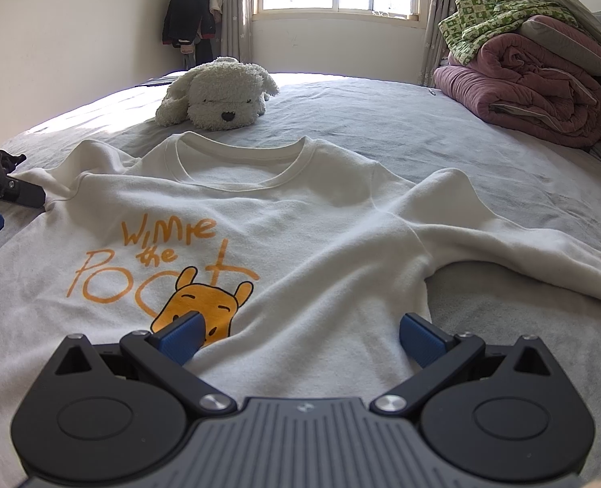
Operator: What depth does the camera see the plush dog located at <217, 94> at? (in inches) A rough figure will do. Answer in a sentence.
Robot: In this image, the depth of the plush dog located at <217, 94> is roughly 16 in.
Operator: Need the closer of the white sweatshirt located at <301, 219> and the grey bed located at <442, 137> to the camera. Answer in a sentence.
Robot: Comparing the white sweatshirt located at <301, 219> with the grey bed located at <442, 137>, the nearer to the camera is the white sweatshirt.
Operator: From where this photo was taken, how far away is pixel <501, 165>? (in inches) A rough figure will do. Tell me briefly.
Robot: Pixel <501, 165> sits 14 in from the camera.
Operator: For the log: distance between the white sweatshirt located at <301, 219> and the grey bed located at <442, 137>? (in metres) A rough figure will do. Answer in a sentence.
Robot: A straight line from the white sweatshirt located at <301, 219> to the grey bed located at <442, 137> would be 0.38 m long.
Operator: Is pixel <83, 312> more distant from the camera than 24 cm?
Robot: no
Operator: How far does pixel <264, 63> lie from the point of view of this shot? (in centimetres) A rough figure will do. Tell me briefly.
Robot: Along the camera's viewing axis, pixel <264, 63> is 226 cm out.
